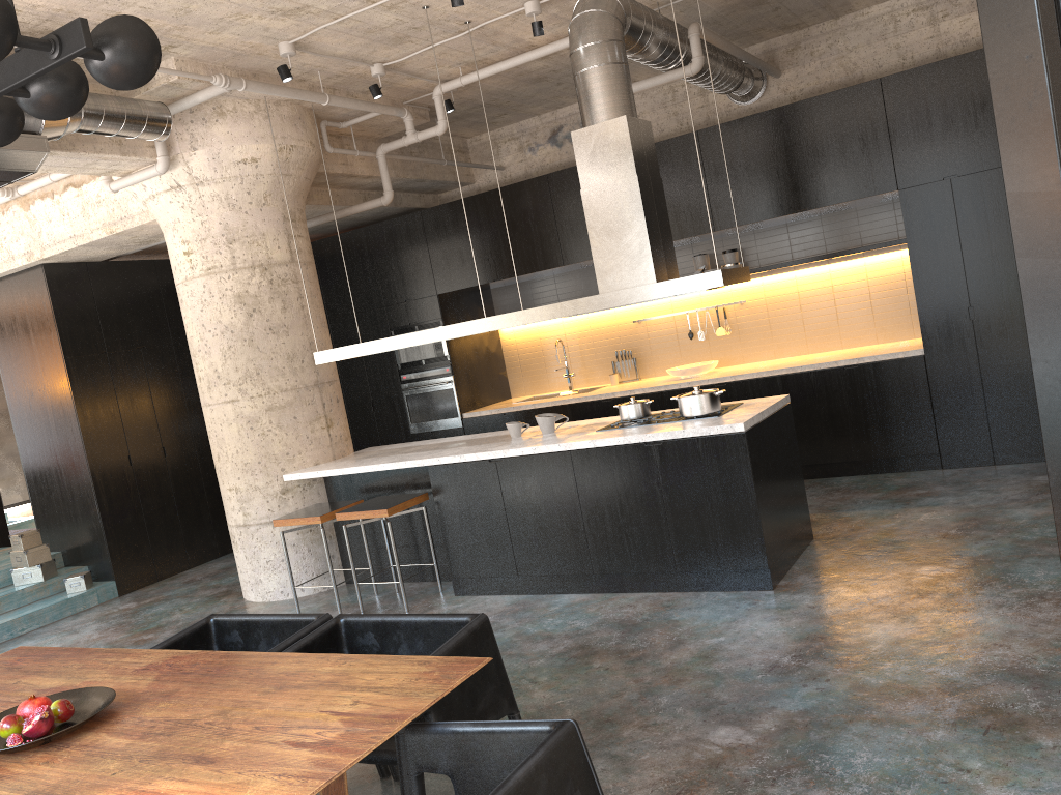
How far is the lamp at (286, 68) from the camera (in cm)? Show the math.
Endpoints: (287, 41), (285, 83)
Physical size ≈ 27.4 cm
Size in pixels = √((287 - 285)² + (83 - 41)²) = 42 px
Focal length ≈ 920 px
Distance = focal length · physical size / size in pixels = 920 · 27.4 / 42 = 600.2 cm
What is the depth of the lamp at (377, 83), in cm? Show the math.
Endpoints: (377, 62), (375, 100)
Physical size ≈ 27.9 cm
Size in pixels = √((377 - 375)² + (100 - 62)²) = 38 px
Distance = focal length · physical size / size in pixels = 920 · 27.9 / 38 = 675.5 cm
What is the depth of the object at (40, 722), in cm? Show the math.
Endpoints: (36, 706), (36, 739)
Physical size ≈ 9.8 cm
Size in pixels = 739 - 706 = 33 px
Distance = focal length · physical size / size in pixels = 920 · 9.8 / 33 = 273.2 cm
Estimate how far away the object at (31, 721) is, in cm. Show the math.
Endpoints: (0, 722), (54, 722)
Physical size ≈ 16.3 cm
Size in pixels = 54 - 0 = 54 px
Distance = focal length · physical size / size in pixels = 920 · 16.3 / 54 = 277.7 cm
